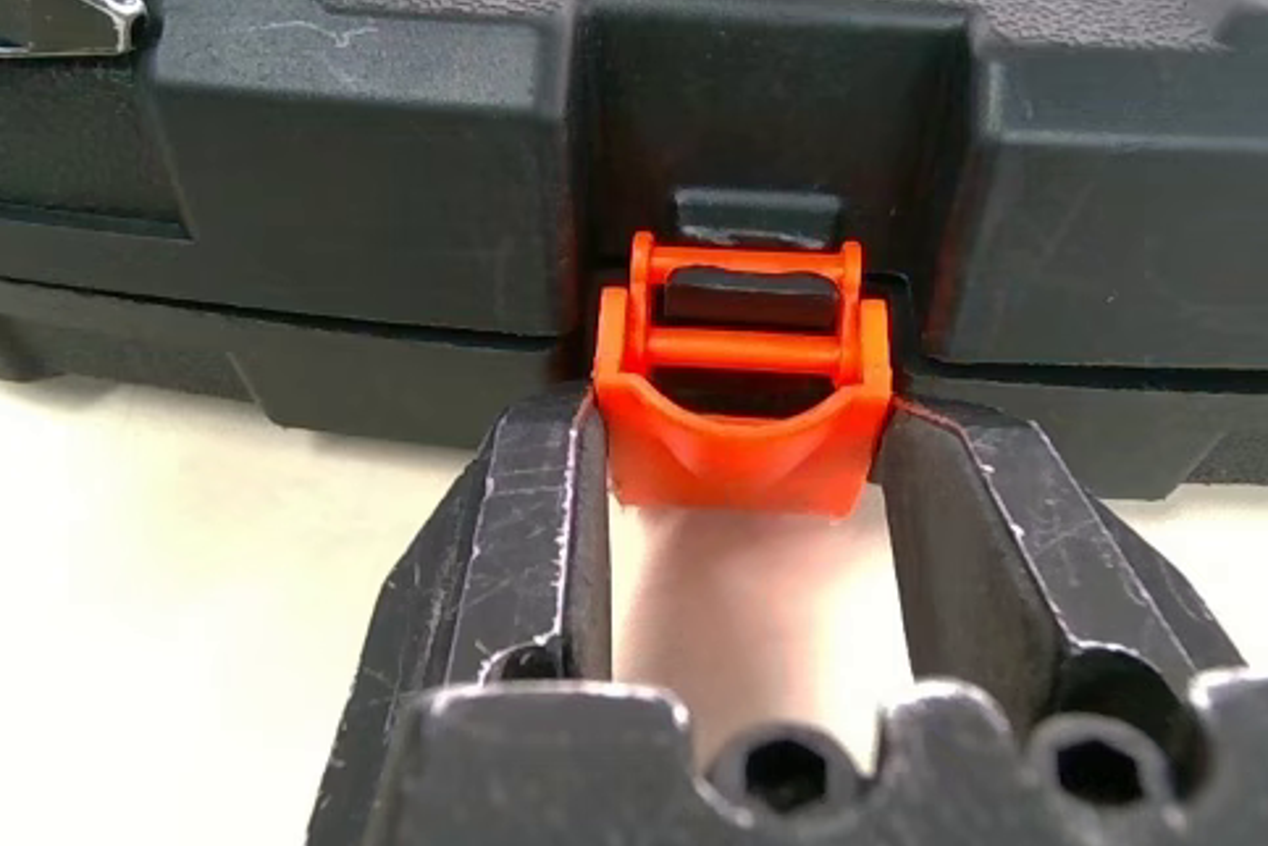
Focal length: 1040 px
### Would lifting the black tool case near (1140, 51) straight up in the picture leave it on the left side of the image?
no

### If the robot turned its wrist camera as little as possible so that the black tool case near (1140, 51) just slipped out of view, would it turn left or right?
left

